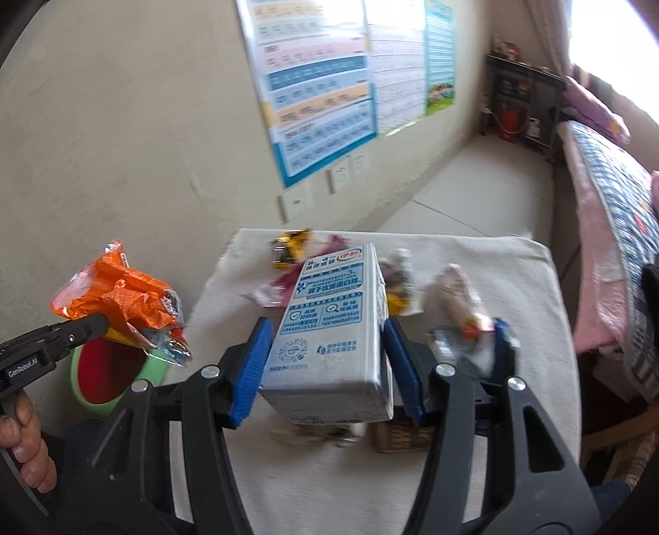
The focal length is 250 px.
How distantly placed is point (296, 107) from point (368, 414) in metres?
0.588

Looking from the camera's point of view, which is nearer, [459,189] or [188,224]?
[188,224]

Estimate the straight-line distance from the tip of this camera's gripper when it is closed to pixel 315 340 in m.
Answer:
0.025

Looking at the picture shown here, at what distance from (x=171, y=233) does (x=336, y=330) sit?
46.2cm

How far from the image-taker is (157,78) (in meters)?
0.266

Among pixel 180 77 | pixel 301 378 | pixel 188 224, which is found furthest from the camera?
pixel 188 224

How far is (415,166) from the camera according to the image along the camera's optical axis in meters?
1.061

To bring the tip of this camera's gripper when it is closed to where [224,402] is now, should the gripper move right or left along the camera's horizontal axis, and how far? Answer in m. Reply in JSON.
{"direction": "left", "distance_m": 0.034}

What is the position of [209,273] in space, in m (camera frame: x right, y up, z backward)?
(-0.277, -0.034, -0.551)

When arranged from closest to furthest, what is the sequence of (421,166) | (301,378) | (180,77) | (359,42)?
1. (301,378)
2. (180,77)
3. (359,42)
4. (421,166)

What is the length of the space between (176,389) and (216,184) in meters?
0.477

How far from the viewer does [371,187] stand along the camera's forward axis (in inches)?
34.76

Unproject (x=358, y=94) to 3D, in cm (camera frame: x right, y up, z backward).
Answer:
(8.8, 47.0, -61.1)

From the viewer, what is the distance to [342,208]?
812 millimetres

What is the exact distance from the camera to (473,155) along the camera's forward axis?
1400 mm

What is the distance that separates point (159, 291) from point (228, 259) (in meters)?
0.222

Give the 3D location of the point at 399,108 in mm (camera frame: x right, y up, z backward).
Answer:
(260, 545, -774)

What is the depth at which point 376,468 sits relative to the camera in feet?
0.581

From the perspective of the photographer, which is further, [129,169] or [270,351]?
[129,169]

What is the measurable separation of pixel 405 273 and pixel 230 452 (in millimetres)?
279

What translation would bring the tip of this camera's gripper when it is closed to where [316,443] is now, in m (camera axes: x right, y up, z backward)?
(-0.013, -0.147, -0.073)

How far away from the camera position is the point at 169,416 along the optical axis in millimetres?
59

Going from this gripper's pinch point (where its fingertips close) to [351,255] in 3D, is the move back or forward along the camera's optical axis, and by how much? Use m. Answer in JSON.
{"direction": "forward", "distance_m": 0.034}

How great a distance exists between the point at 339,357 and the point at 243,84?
1.662 ft

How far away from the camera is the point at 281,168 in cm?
56.8

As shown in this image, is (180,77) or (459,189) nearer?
(180,77)

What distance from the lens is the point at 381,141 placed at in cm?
79.4
